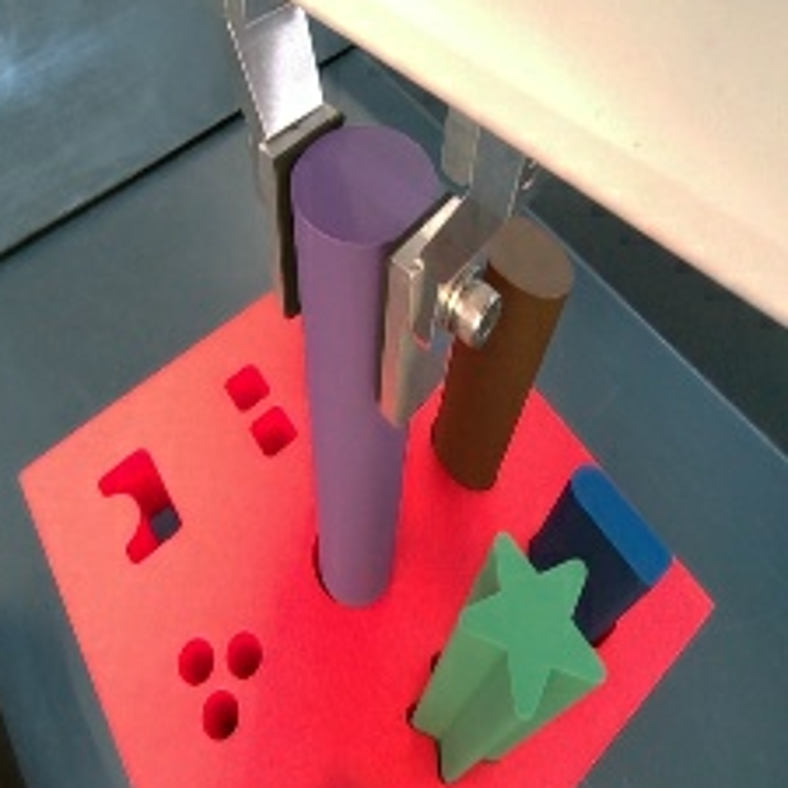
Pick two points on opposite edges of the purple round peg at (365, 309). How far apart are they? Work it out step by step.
Physical size ≈ 14.7 cm
Edges: (365, 127), (365, 604)
Size in the image = 604 - 127 = 477 px
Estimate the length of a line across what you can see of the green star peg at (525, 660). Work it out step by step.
Physical size ≈ 5.9 cm
Edges: (478, 763), (571, 562)
Size in the image = √((571 - 478)² + (763 - 562)²) = 221 px
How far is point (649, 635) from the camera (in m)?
0.231
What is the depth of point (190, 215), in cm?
40.4
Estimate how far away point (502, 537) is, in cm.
14.1
